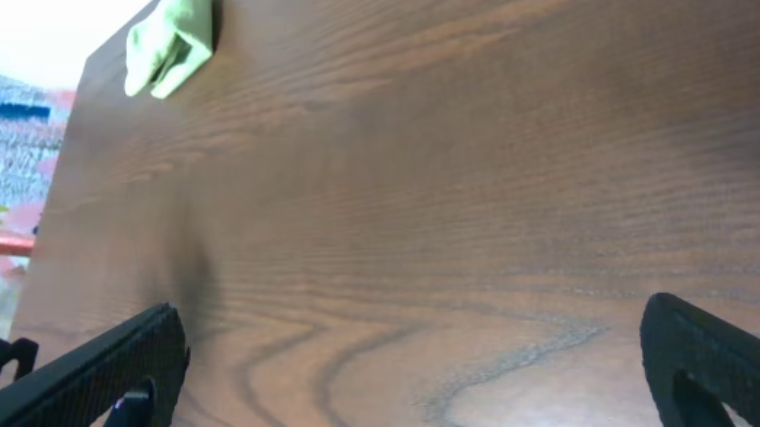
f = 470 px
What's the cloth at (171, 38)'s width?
81 millimetres or so.
